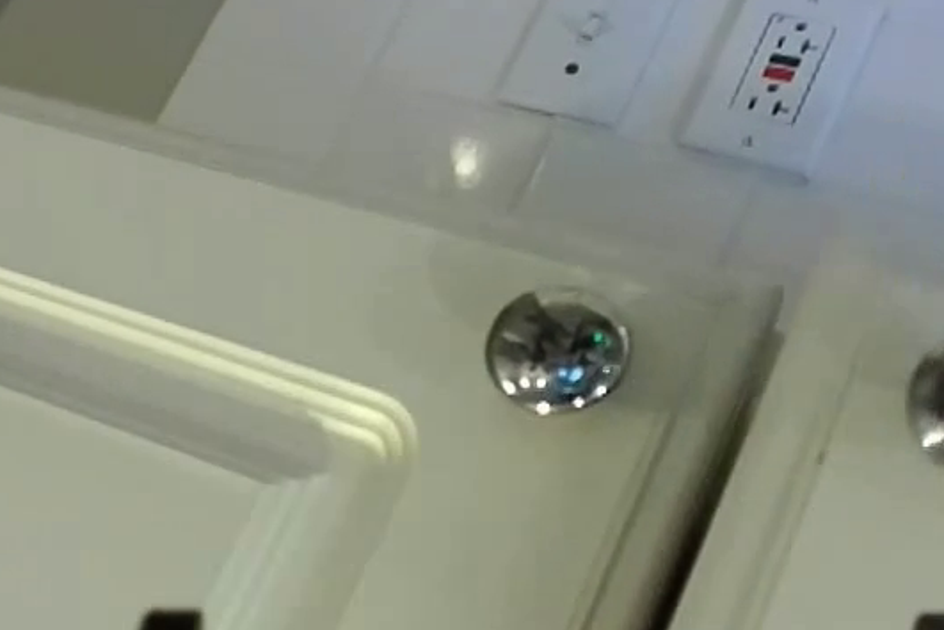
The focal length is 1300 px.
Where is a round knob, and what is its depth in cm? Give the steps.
Position in the image: (557, 340)
Opposite edges: (486, 352), (628, 352)
Size in pixels = 628 - 486 = 142 px
Actual size ≈ 3.1 cm
Depth = focal length · actual size / size in pixels = 1300 · 3.1 / 142 = 28.4 cm
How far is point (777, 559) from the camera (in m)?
0.289
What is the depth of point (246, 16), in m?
0.797
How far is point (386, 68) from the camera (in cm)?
75.7
